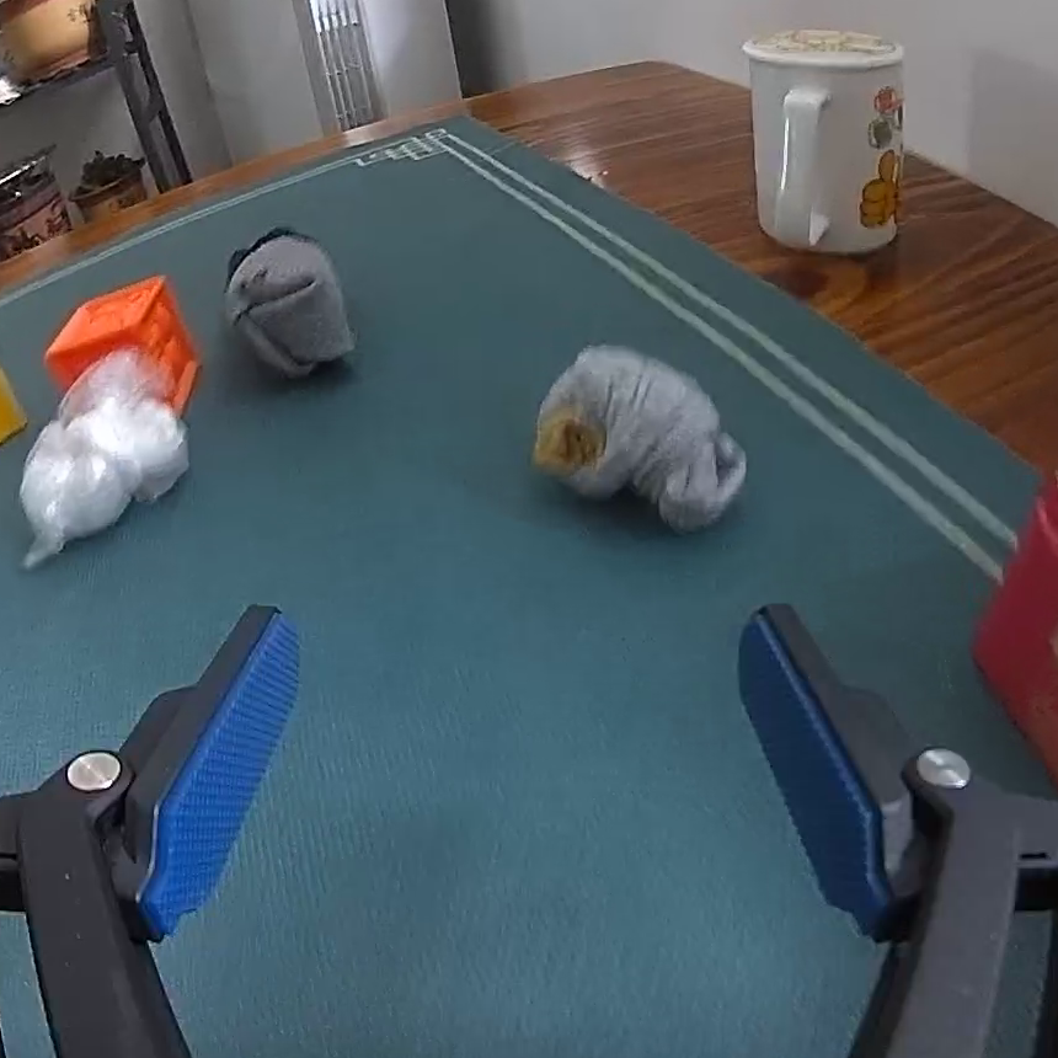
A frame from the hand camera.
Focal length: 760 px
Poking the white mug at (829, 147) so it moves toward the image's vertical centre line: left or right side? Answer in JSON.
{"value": "right"}
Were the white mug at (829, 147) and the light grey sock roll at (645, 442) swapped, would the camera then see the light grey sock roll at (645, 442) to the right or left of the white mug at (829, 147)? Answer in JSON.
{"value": "right"}
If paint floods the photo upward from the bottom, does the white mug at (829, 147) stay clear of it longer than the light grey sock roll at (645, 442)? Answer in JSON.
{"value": "yes"}
